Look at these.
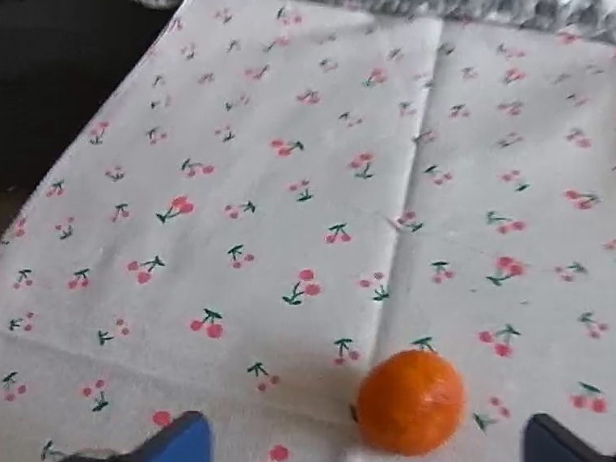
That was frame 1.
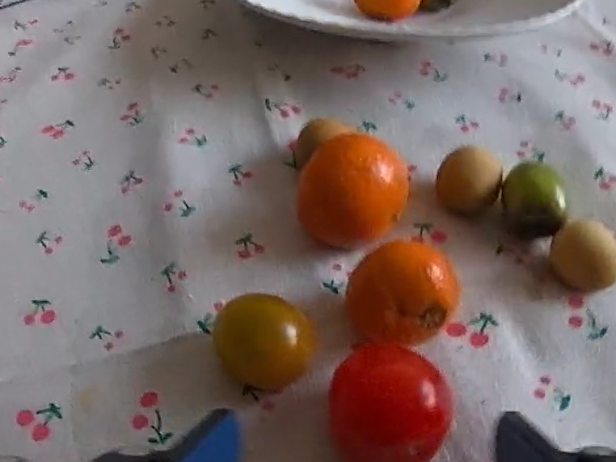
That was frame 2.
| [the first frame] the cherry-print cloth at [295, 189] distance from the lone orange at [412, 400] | 0.135 metres |
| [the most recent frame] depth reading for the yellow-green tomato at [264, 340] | 0.178 metres |
